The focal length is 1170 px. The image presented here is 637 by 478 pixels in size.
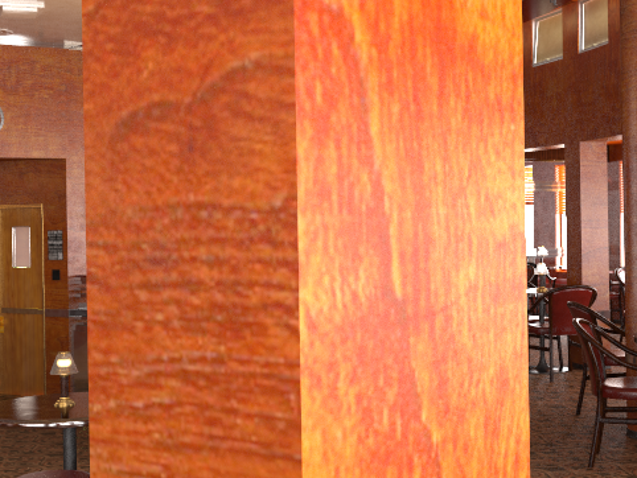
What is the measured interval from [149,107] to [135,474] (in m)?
0.32

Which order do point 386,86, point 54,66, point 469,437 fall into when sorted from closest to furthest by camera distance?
point 386,86 → point 469,437 → point 54,66

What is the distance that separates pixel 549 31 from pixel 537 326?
2965 mm

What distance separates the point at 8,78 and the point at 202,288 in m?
11.3

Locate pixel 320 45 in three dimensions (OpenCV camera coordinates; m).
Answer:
(0.00, -0.16, 0.94)

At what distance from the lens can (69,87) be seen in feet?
39.8

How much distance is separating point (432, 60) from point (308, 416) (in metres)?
0.34

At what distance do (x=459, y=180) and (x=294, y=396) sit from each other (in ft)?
0.92

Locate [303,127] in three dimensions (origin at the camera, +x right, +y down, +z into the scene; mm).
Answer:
(-11, -88, 925)

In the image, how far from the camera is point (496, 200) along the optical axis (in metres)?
1.13

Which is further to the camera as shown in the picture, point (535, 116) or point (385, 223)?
point (535, 116)

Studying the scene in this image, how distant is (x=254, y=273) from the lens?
95 cm

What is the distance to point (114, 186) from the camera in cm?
107

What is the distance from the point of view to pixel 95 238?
109 cm

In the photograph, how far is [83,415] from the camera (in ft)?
17.8

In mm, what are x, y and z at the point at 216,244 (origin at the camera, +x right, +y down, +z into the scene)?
(-84, 5, 983)

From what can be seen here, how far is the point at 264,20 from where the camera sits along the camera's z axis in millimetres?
939

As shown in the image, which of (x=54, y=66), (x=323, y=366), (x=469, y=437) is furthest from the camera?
(x=54, y=66)

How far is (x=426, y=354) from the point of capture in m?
1.05

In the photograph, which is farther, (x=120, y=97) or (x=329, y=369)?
(x=120, y=97)

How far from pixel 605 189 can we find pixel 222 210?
9.76 m

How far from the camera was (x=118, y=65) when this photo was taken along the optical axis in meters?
1.06

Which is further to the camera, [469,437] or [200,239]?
[469,437]
